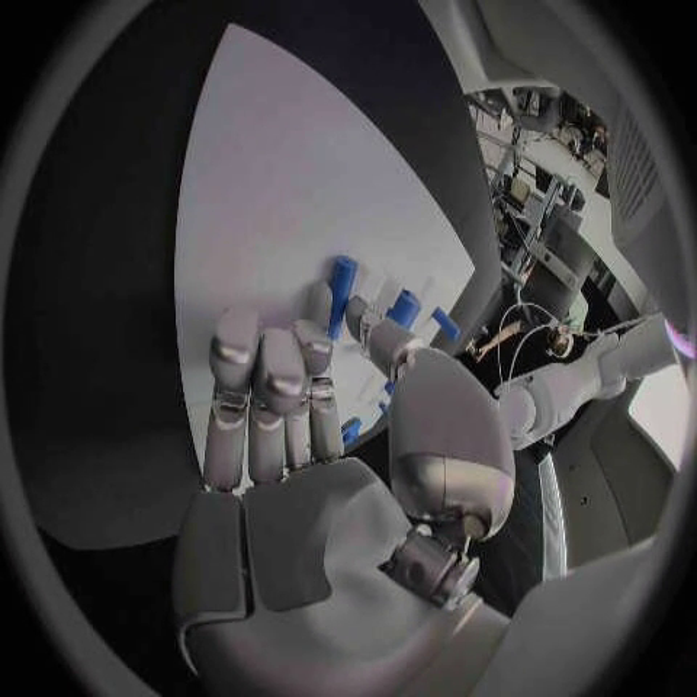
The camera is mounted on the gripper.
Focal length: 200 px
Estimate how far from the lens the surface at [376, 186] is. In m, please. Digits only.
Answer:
0.106
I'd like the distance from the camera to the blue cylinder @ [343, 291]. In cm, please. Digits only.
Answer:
12.9
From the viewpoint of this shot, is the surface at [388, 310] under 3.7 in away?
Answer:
No.
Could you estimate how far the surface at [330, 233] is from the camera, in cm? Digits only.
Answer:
10.9
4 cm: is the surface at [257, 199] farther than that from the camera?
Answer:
Yes.
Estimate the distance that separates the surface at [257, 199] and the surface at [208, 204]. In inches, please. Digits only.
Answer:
0.9
